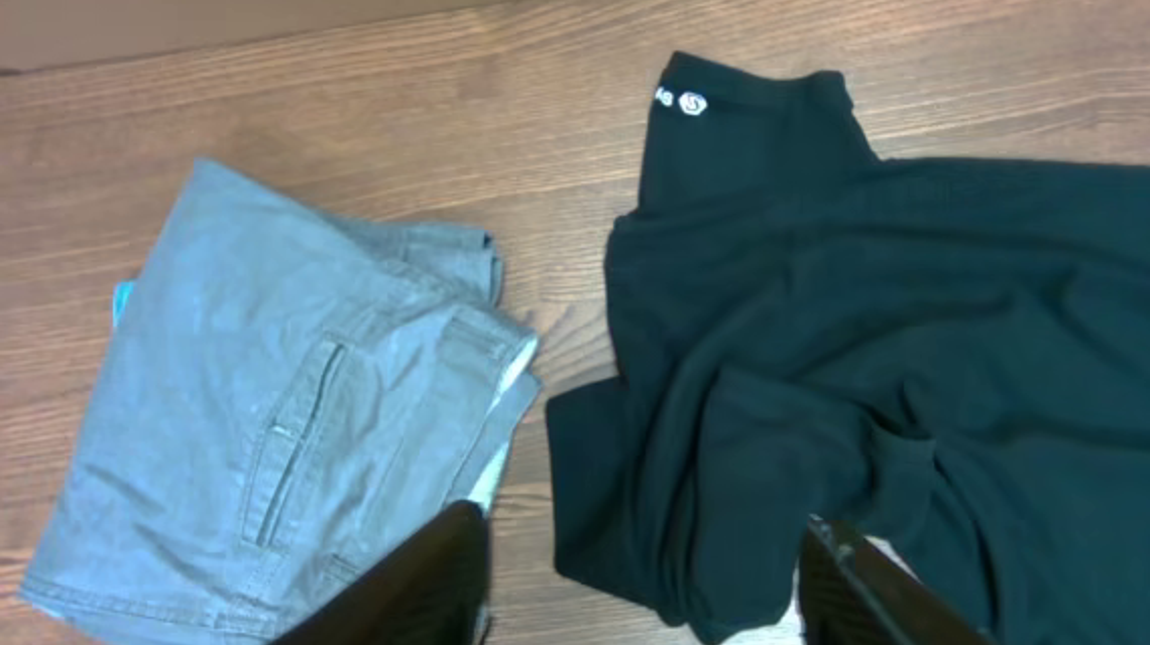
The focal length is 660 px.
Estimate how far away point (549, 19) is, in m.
0.524
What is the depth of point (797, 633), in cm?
43.5
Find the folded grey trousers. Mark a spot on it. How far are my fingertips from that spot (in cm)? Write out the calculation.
Where the fingertips would meet: at (641, 536), depth ≈ 9.5 cm
Folded grey trousers: at (263, 424), depth ≈ 39.4 cm
Ahead = object depth − fingertip depth = 39.4 − 9.5 = 29.9 cm
Right of the fingertips ≈ -23.2 cm
Down from the fingertips ≈ 3.9 cm
Straight-line distance = √(ahead² + right² + down²) = √(29.9² + (-23.2)² + 3.9²) = 38.0 cm
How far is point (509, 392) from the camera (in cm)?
41.8
